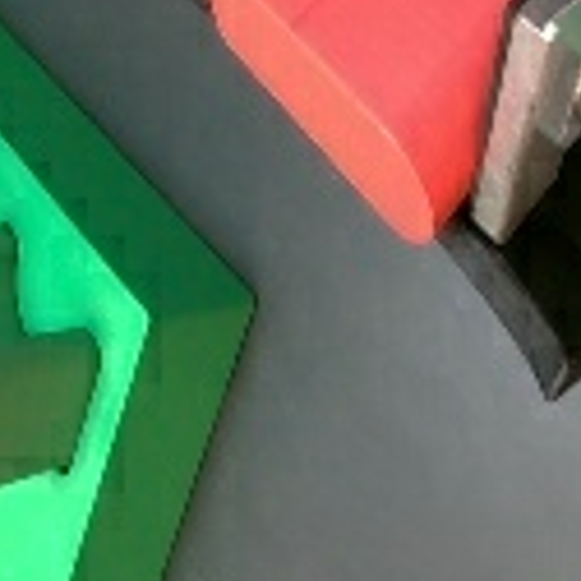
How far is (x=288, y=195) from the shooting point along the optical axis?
24.2 centimetres

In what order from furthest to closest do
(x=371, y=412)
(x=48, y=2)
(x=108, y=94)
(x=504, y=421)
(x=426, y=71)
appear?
1. (x=48, y=2)
2. (x=108, y=94)
3. (x=371, y=412)
4. (x=504, y=421)
5. (x=426, y=71)

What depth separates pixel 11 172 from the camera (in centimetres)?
24.9

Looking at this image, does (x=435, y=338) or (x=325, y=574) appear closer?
(x=435, y=338)

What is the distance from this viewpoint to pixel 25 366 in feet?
0.68

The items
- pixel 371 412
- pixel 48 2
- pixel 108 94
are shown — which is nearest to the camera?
pixel 371 412

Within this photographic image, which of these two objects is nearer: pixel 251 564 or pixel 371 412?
pixel 371 412

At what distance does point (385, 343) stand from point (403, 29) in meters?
0.11

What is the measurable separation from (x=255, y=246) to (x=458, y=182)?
129 mm

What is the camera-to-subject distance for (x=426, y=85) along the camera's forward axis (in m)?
0.12

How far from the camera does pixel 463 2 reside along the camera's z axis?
12.4 cm

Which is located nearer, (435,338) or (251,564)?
(435,338)

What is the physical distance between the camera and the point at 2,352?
203 mm

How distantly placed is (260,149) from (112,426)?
0.08 meters

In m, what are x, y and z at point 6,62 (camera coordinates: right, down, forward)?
(-0.117, -0.071, 0.300)

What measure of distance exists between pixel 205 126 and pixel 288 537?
0.11 m

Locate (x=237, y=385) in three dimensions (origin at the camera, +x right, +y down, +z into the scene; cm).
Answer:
(-1.8, 2.4, 25.9)

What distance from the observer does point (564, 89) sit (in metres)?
0.11

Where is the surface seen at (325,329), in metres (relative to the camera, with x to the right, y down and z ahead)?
(0.011, 0.009, 0.236)

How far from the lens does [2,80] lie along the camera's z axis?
0.29 m

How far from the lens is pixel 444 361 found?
0.694 ft

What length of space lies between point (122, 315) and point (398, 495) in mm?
93
